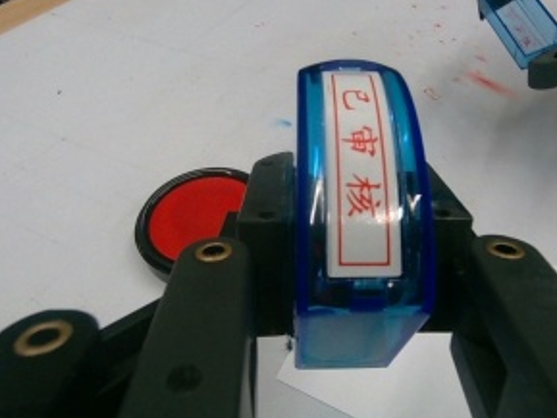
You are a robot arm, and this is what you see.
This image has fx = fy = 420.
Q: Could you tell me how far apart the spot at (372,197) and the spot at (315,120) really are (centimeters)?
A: About 1.9 centimeters
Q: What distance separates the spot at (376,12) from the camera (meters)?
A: About 0.368 meters
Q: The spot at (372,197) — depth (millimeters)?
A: About 75 millimeters
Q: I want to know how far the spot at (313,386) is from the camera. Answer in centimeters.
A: About 16.3 centimeters
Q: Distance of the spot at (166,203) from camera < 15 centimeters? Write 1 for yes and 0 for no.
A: 0
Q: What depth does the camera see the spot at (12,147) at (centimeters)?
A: About 27.2 centimeters
